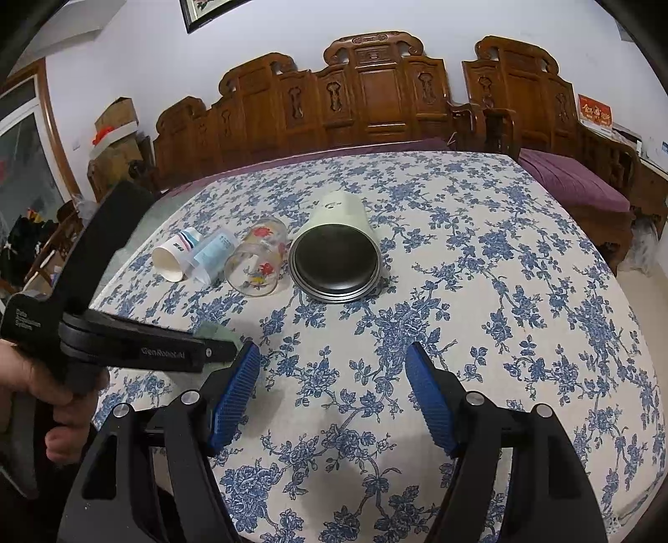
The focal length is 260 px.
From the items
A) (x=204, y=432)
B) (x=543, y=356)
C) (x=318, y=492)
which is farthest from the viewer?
(x=543, y=356)

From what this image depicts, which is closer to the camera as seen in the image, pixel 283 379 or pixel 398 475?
pixel 398 475

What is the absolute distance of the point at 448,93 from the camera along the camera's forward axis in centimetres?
94.4

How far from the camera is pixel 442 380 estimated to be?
89 mm

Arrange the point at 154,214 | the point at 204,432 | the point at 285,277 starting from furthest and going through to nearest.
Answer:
the point at 154,214
the point at 285,277
the point at 204,432

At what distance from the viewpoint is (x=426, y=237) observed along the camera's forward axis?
1.078 ft

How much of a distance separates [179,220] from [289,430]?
650mm

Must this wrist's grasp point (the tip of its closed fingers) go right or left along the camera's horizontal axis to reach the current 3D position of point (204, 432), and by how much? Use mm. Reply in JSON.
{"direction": "left", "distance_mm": 42}

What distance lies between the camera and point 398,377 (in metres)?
0.198

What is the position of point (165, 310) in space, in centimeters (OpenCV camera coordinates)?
(-25.1, 4.4, 32.6)

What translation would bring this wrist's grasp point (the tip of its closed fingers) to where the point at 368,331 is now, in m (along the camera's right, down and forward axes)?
(0.033, 0.011, 0.110)

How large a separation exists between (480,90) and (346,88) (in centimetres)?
71.7

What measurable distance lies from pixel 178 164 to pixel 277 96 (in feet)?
3.155

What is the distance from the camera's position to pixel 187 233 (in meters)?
0.395

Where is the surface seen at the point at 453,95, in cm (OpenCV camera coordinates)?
(63.5, -97.8, 97.8)

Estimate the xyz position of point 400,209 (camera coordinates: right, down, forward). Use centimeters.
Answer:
(11.0, -11.8, 39.7)

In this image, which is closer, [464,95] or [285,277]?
[285,277]

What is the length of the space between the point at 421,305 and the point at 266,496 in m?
0.224

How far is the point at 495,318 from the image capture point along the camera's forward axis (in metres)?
0.214

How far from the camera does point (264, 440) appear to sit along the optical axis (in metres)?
0.175

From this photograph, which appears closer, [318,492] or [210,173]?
[318,492]

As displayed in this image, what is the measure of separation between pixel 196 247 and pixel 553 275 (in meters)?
0.479

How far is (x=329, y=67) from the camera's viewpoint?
102.9 cm

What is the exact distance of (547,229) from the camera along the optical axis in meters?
0.291

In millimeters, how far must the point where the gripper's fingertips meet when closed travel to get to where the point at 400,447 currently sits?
100

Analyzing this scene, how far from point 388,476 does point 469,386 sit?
0.095m

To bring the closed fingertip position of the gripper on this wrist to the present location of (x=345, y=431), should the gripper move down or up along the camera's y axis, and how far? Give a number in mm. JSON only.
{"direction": "down", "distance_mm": 78}
